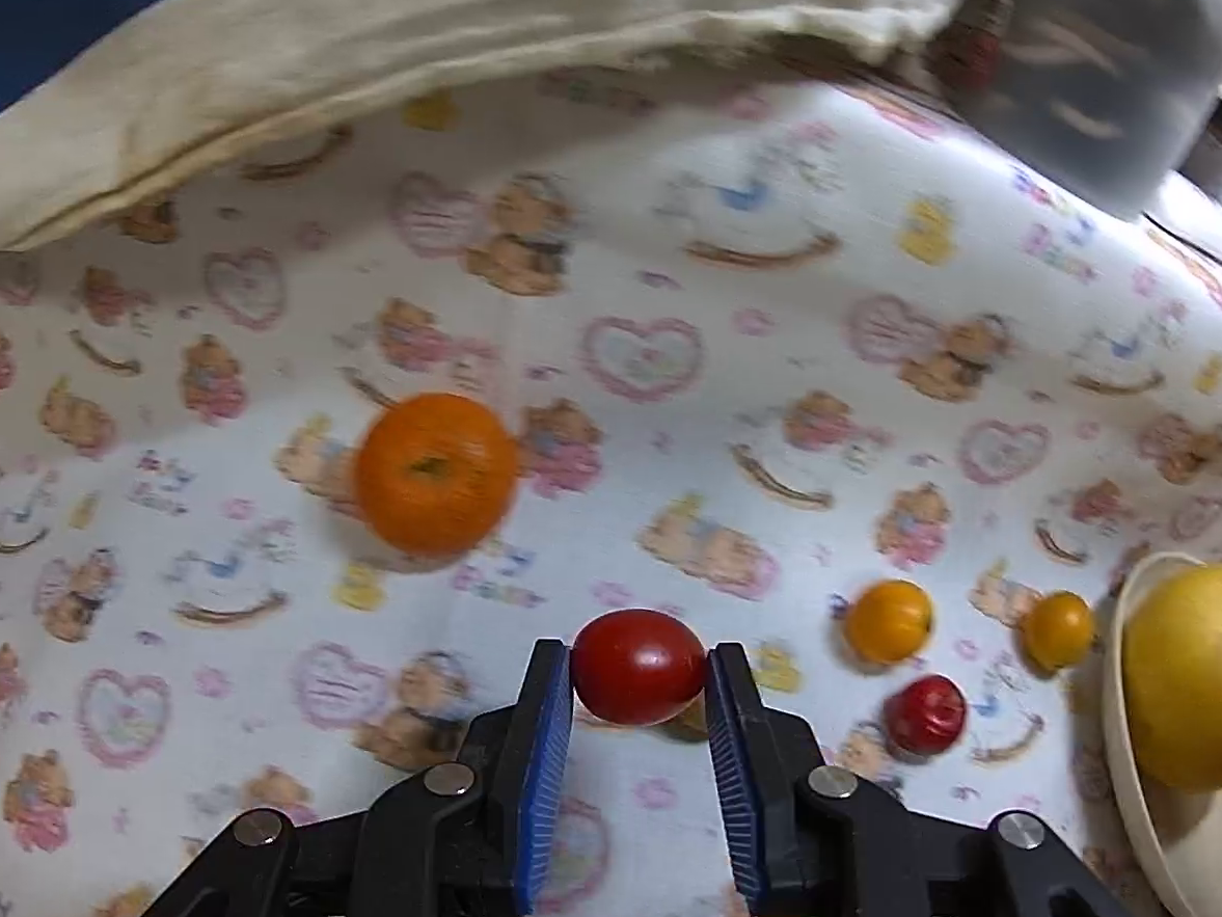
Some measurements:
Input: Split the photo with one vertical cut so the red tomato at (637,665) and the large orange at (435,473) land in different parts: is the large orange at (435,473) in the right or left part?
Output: Left.
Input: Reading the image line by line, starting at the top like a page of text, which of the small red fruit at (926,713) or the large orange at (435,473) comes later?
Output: The small red fruit.
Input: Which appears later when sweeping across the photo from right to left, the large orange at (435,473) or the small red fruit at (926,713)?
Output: The large orange.
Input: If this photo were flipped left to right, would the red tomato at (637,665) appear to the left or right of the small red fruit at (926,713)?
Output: Right.
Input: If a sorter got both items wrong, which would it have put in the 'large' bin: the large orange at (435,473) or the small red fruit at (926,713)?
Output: The small red fruit.
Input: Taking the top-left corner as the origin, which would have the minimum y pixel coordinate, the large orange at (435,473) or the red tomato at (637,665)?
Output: The large orange.
